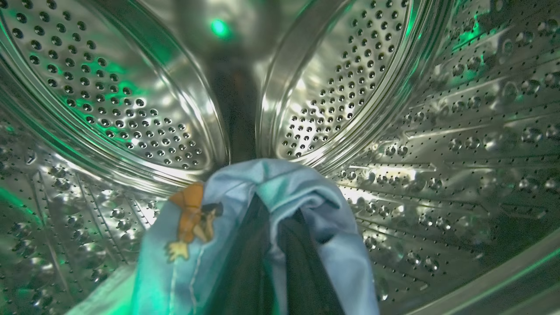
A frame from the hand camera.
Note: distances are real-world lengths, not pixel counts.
The segment joining pixel (443, 74) and pixel (428, 12) has a length of 6.9 centimetres.
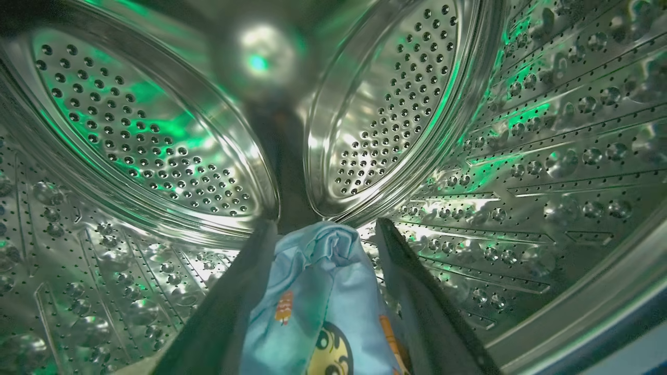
The segment joining pixel (480, 43) and pixel (462, 125) has a length of 8.4 centimetres.
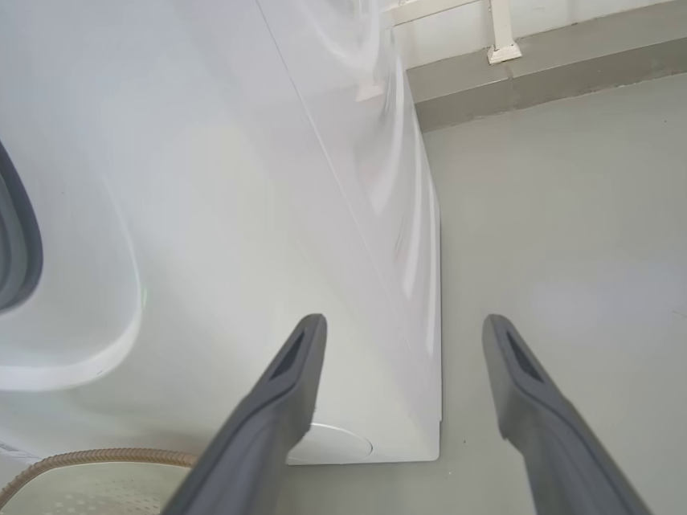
The segment joining the washer seen at (198, 173) and pixel (406, 371) has a length of 20.1 centimetres.
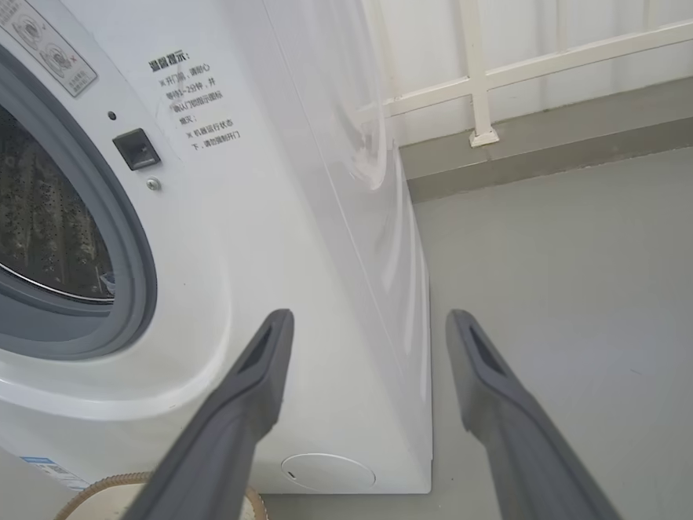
The segment joining pixel (188, 115) and the white railing seen at (475, 64) has a length of 79.8 centimetres.
